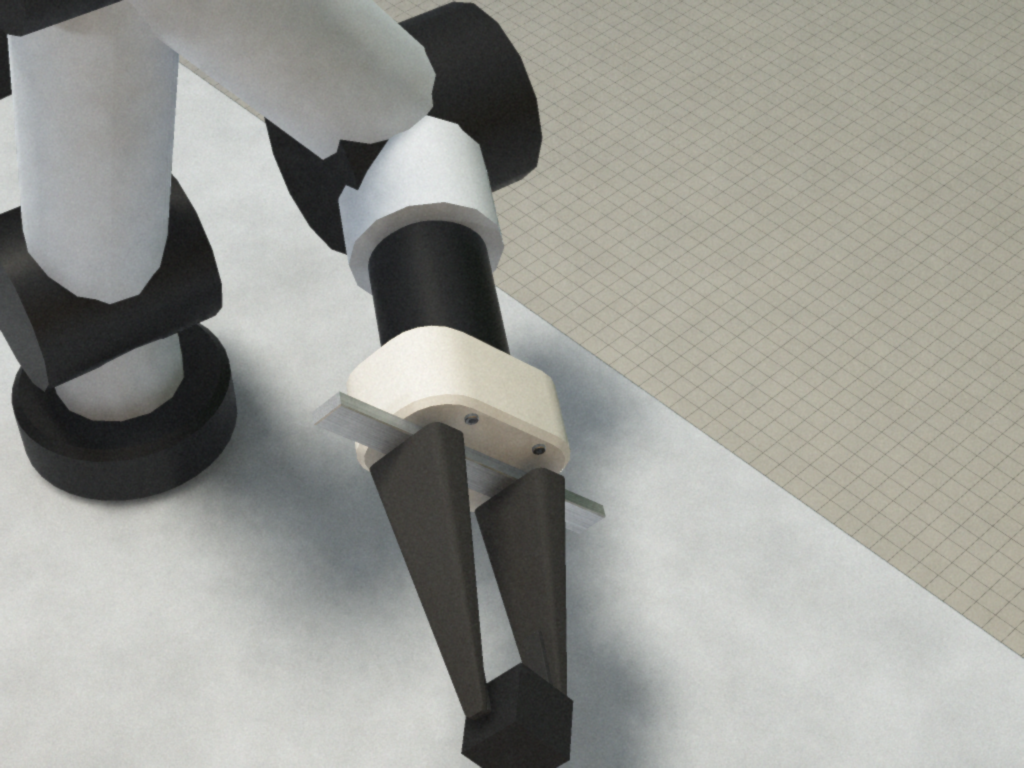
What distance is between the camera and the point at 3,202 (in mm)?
974

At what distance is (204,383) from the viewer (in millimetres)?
825

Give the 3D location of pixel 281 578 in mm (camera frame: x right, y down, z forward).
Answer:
(-104, 87, 787)

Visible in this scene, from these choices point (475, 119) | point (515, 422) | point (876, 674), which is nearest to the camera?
point (515, 422)

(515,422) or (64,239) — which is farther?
(64,239)

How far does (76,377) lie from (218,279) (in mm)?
77

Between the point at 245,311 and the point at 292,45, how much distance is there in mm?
316

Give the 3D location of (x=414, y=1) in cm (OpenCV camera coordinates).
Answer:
(-12.6, -49.4, 226.2)

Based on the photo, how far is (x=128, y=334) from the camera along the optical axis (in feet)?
2.506

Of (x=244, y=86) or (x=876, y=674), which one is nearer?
(x=244, y=86)

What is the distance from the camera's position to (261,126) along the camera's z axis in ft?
3.351

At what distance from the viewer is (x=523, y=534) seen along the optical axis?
61.1cm

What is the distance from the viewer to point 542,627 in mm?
590

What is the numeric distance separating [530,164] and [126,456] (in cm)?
23.4

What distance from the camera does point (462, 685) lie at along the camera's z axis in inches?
21.68

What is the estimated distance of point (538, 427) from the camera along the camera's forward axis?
61.4cm

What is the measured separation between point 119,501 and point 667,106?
138.8cm
